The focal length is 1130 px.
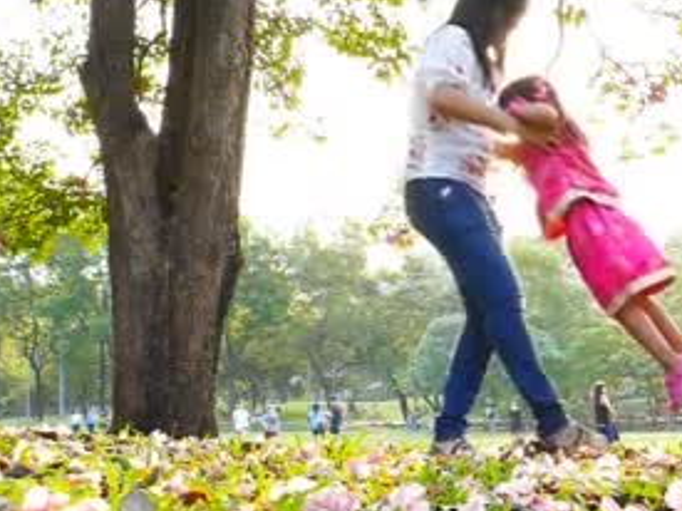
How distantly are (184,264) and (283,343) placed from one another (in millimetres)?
52800

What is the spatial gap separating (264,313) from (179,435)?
4935 centimetres

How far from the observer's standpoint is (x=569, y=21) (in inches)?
432

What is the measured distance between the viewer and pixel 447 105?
14.6 ft

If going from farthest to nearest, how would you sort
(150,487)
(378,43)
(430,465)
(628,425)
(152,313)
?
(628,425) > (378,43) > (152,313) > (430,465) > (150,487)

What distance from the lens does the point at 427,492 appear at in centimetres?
295

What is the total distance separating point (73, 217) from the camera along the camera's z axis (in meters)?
11.5

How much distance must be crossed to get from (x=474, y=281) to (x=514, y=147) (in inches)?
30.1

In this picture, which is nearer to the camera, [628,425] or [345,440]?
[345,440]

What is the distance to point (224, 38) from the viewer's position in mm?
6516

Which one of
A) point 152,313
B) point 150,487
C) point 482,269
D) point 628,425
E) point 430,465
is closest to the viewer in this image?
point 150,487

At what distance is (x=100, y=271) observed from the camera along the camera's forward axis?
2203 inches

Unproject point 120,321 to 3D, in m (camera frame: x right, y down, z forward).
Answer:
(-1.22, 0.37, 6.44)

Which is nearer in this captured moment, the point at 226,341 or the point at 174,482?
the point at 174,482

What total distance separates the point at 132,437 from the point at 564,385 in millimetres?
54569

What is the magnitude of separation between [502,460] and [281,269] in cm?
5351

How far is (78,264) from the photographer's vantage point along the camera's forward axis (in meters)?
55.4

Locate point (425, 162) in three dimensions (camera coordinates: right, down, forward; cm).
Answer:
(35, -39, 469)

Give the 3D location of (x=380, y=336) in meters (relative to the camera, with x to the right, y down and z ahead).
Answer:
(2.13, 4.28, 60.34)

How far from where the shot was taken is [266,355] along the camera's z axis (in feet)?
193

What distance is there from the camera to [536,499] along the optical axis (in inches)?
110

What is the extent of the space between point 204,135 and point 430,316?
5524 centimetres

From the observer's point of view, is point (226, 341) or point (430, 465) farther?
point (226, 341)
